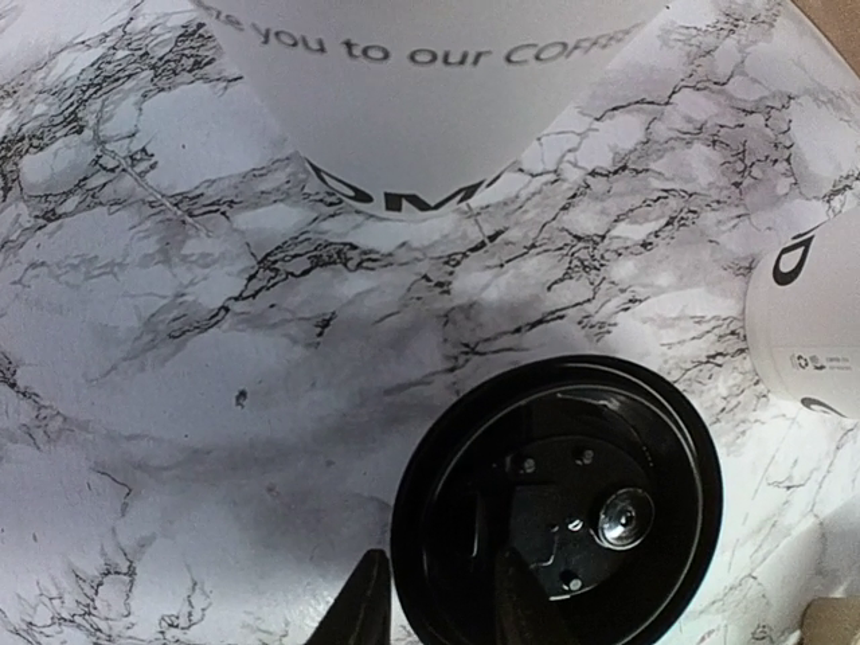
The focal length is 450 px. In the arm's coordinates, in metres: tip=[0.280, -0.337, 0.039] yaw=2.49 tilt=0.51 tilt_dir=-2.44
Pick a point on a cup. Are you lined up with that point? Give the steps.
Cup: at (804, 288)
Spot straight below the gripper: (437, 550)
Error right in the picture ≈ 0.109 m
Error up in the picture ≈ 0.064 m
Picture right, in the arm's axes = (cos(yaw), sin(yaw)) = (cos(2.49), sin(2.49)) = (-0.795, 0.606)
Picture up, in the arm's axes = (-sin(yaw), cos(yaw)) = (-0.606, -0.795)
Move = error right × picture right + error up × picture up = 0.109 × (-0.795, 0.606) + 0.064 × (-0.606, -0.795) = (-0.125, 0.015) m
New position = tip + move = (0.280, -0.337) + (-0.125, 0.015) = (0.155, -0.322) m
Distance to move = √((-0.125)² + 0.015²) = 0.126 m
Lined up (within 0.02 m)? 0.126 ≥ 0.02, so no
